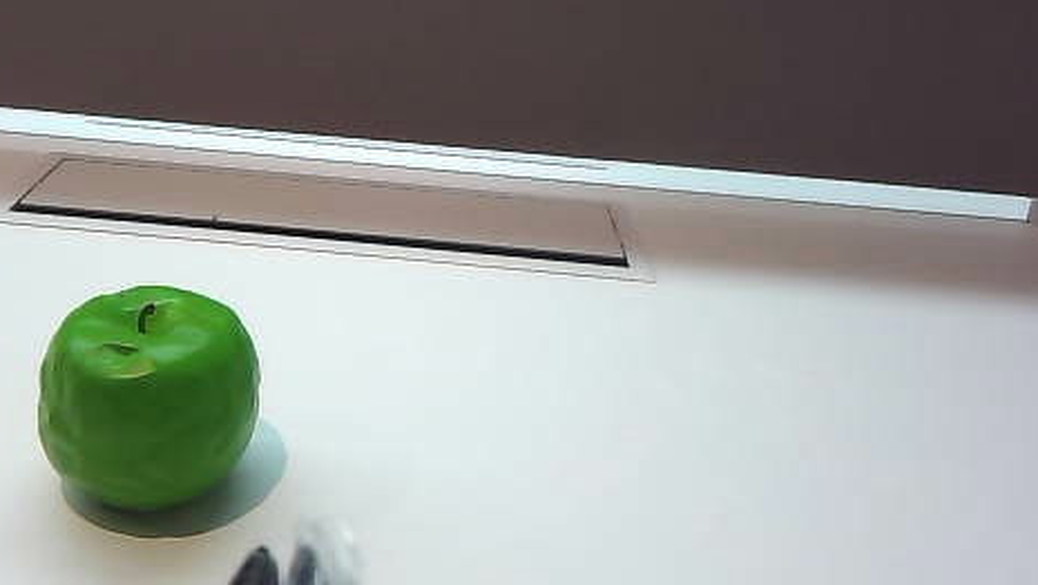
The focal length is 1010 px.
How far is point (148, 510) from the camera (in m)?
0.362
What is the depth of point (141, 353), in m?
0.347
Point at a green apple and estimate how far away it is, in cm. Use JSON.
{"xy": [150, 376], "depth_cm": 34.2}
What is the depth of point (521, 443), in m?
0.429
